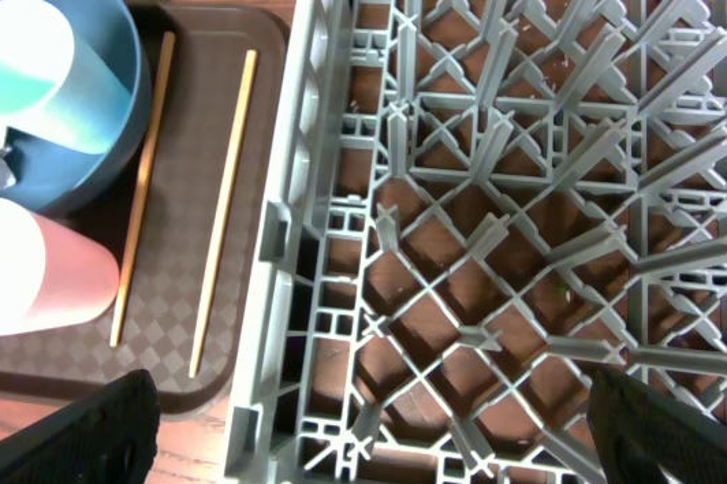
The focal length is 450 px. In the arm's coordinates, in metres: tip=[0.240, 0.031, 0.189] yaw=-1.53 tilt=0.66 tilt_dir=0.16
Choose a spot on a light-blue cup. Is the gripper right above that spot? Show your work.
Light-blue cup: pixel (32, 79)
Spot straight below the gripper: (392, 366)
Gap right in the image ≈ -0.234 m
Gap up in the image ≈ 0.180 m
Image right, in the arm's axes = (cos(yaw), sin(yaw)) = (cos(-1.53), sin(-1.53)) = (0.041, -0.999)
Image up, in the arm's axes = (-sin(yaw), cos(yaw)) = (0.999, 0.041)
Move = gap right × image right + gap up × image up = -0.234 × (0.041, -0.999) + 0.180 × (0.999, 0.041) = (0.170, 0.241) m
Target = tip + move = (0.240, 0.031) + (0.170, 0.241) = (0.410, 0.272) m
Length of the move = √(0.170² + 0.241²) = 0.295 m
Lined up (within 0.02 m)? 0.295 ≥ 0.02, so no
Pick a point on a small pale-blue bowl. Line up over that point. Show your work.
Small pale-blue bowl: pixel (62, 175)
Spot straight below the gripper: (392, 366)
Gap right in the image ≈ -0.246 m
Gap up in the image ≈ 0.134 m
Image right, in the arm's axes = (cos(yaw), sin(yaw)) = (cos(-1.53), sin(-1.53)) = (0.041, -0.999)
Image up, in the arm's axes = (-sin(yaw), cos(yaw)) = (0.999, 0.041)
Move = gap right × image right + gap up × image up = -0.246 × (0.041, -0.999) + 0.134 × (0.999, 0.041) = (0.124, 0.251) m
Target = tip + move = (0.240, 0.031) + (0.124, 0.251) = (0.364, 0.282) m
Length of the move = √(0.124² + 0.251²) = 0.280 m
Already lined up (within 0.02 m)? 0.280 ≥ 0.02, so no
